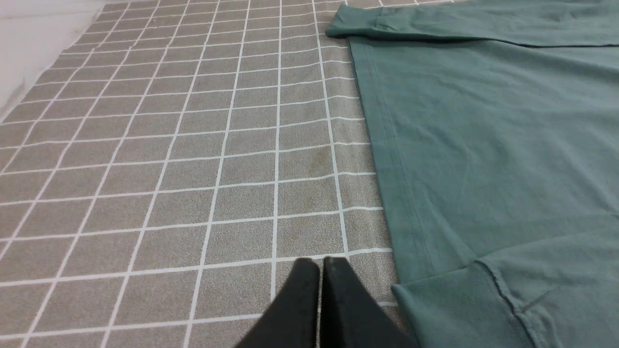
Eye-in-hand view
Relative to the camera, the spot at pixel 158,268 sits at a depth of 28.7 cm.
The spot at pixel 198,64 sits 50.7 cm from the camera.
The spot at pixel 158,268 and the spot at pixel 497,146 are 27.0 cm apart.
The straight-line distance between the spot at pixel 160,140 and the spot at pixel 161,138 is 0.2 cm.
